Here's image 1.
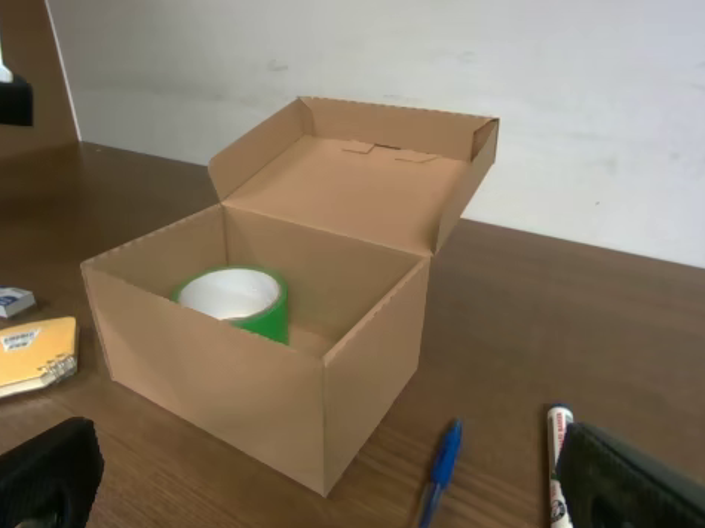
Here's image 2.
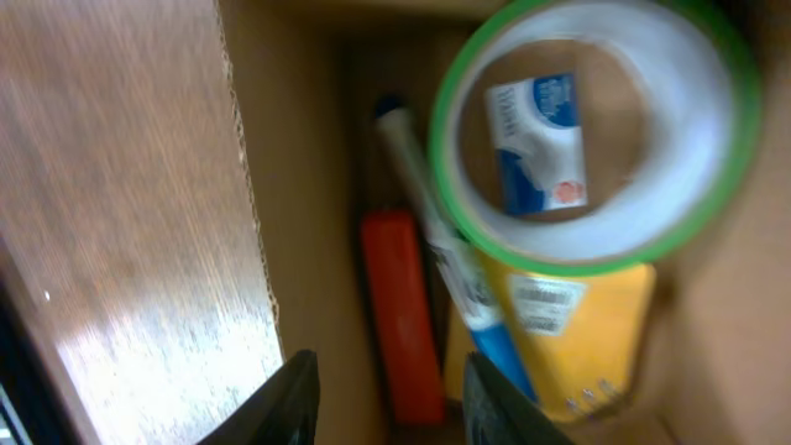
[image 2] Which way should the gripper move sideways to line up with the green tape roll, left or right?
Right.
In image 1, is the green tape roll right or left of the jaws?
Left.
